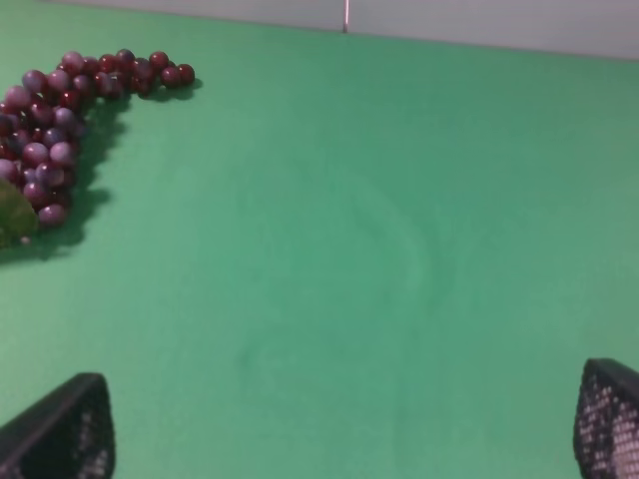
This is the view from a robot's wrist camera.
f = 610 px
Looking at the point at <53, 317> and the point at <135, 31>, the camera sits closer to the point at <53, 317>.
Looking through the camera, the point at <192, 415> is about 38.3cm away.
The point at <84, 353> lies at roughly 41.0cm from the camera.
